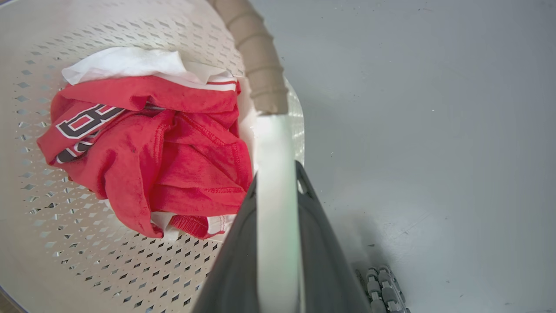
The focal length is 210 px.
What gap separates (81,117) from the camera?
0.698ft

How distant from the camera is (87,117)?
8.40 inches

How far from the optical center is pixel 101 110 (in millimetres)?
214
